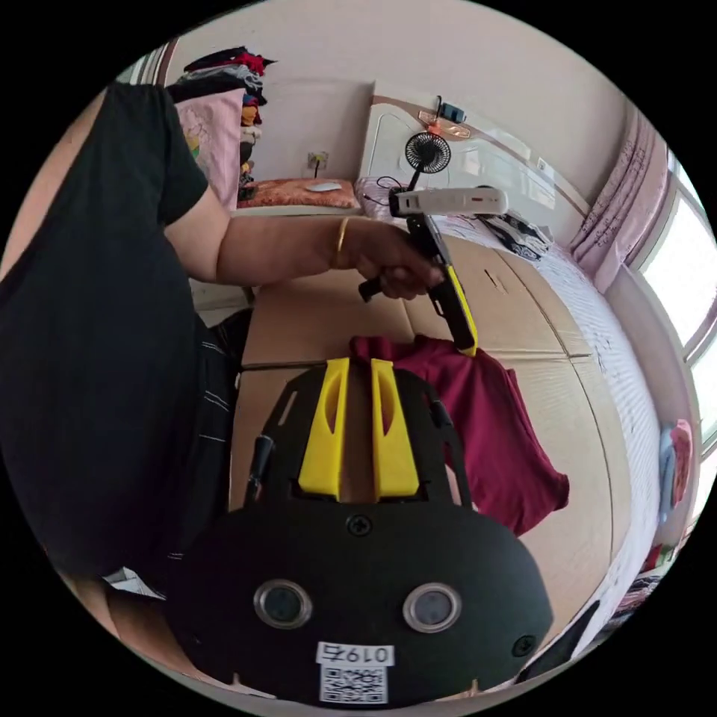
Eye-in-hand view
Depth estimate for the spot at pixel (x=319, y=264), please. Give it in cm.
32.1 cm or so.
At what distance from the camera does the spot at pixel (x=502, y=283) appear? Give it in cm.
About 62.5 cm from the camera.
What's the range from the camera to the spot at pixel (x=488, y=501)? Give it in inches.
Maybe 9.2 in.
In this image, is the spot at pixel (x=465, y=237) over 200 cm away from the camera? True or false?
false
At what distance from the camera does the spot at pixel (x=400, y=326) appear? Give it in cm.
Close to 40.7 cm.
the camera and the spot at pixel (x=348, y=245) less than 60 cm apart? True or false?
true
